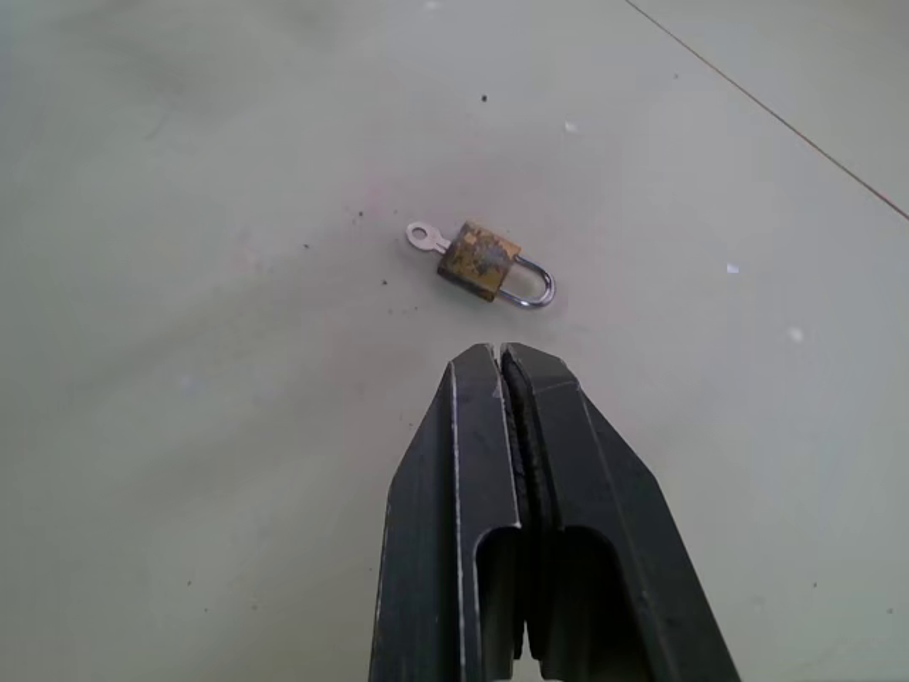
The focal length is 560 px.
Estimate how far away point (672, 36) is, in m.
0.28
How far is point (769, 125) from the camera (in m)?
0.27
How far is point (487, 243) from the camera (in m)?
0.20
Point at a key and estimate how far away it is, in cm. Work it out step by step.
Pixel: (425, 235)
Opposite edges: (408, 226), (445, 251)
Apparent span = √((445 - 408)² + (251 - 226)²) = 45 px
Real span ≈ 1.6 cm
Distance = focal length × real span / apparent span = 560 × 1.6 / 45 = 19.9 cm
